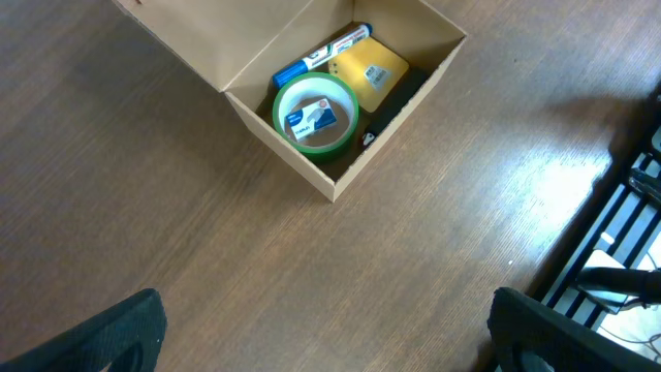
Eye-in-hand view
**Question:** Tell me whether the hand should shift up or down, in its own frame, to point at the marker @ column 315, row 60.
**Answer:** up

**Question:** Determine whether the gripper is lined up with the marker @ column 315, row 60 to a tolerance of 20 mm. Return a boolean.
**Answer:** false

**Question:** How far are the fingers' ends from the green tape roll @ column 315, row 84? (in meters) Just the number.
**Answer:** 0.308

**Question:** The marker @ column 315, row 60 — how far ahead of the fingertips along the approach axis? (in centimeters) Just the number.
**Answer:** 31.6

